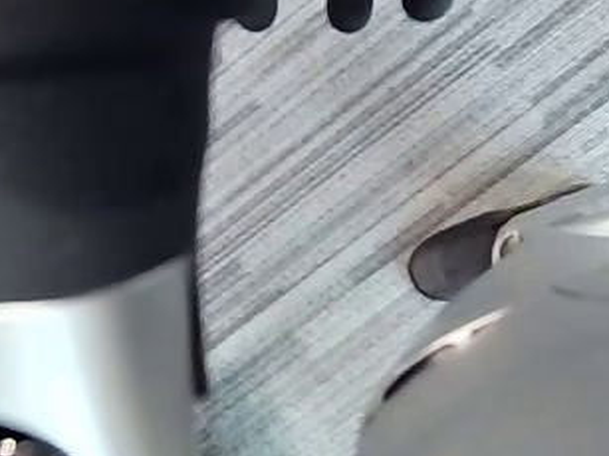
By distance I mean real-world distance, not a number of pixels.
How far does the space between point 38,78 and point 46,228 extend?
1.3 centimetres

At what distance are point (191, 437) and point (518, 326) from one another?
177mm

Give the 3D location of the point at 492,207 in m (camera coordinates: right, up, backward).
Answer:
(0.171, 0.021, -0.566)

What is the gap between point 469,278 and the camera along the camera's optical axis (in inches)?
19.62

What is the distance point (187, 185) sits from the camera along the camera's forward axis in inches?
2.19

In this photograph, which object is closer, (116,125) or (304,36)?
(116,125)

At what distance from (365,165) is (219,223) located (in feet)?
0.52

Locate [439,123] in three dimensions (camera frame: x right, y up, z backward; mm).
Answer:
(128, 101, -577)

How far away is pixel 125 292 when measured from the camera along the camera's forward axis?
0.05m

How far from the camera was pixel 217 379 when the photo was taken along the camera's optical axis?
1.970ft

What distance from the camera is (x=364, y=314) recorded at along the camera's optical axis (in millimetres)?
580

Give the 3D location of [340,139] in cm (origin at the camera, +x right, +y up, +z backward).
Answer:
(3.5, 8.8, -59.2)

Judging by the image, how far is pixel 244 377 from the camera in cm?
59.7

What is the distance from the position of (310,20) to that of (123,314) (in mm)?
595

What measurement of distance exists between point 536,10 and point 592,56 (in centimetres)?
6.5

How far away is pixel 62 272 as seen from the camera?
5.0cm

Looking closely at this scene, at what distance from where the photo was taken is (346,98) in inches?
23.38

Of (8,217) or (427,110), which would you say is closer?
(8,217)

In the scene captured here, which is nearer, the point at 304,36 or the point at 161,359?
the point at 161,359

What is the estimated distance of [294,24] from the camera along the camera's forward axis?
60.8 centimetres
